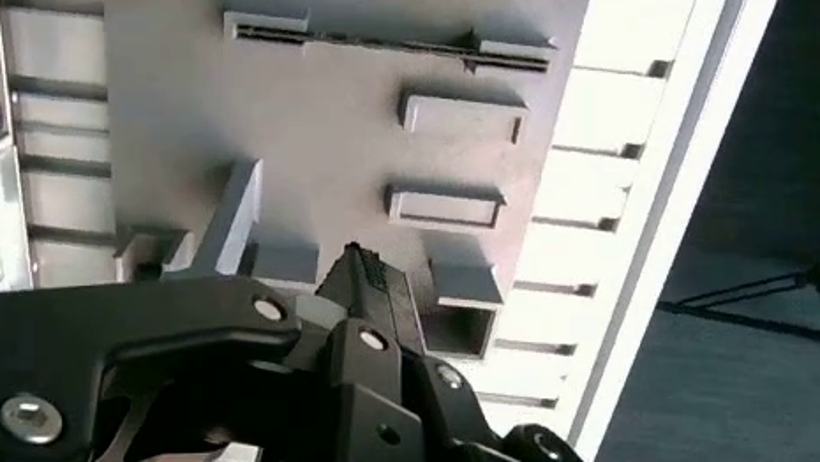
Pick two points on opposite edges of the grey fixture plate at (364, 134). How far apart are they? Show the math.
True span ≈ 21.7 cm
Edge pixels: (106, 15), (551, 135)
Span in the image = sqrt((551 - 106)^2 + (135 - 15)^2) = 461 px
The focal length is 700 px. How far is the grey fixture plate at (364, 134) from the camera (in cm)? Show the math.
Depth = focal length * true span / span in the image = 700 * 21.7 / 461 = 33.0 cm
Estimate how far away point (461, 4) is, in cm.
31.0
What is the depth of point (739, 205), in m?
1.228
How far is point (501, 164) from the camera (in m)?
0.347
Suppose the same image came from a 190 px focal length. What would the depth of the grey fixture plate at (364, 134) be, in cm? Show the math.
Depth = focal length * true span / span in the image = 190 * 21.7 / 461 = 8.9 cm
